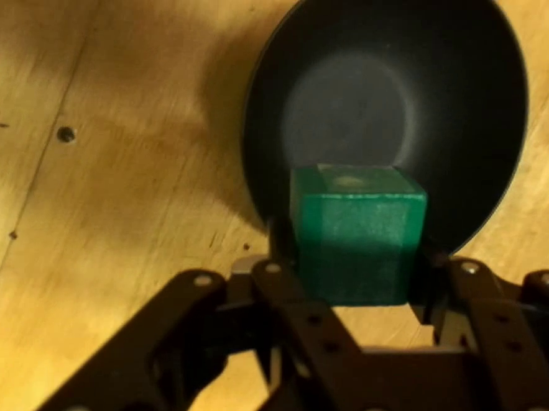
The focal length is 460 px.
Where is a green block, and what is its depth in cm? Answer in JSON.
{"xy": [362, 230], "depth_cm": 14.2}
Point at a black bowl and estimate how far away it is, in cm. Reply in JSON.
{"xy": [461, 125], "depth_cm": 30.0}
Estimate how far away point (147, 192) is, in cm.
29.3
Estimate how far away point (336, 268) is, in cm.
14.5
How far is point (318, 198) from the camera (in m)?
0.138
